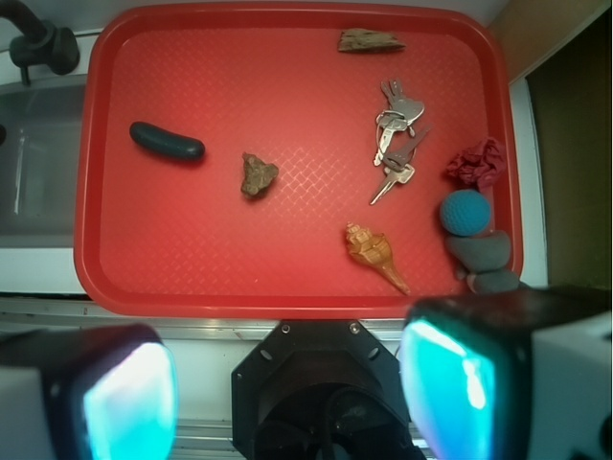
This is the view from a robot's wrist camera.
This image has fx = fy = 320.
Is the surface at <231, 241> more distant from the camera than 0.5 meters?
No
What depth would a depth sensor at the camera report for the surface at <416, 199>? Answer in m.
0.291 meters
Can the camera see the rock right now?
Yes
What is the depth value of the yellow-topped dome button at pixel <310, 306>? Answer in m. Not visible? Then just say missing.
missing
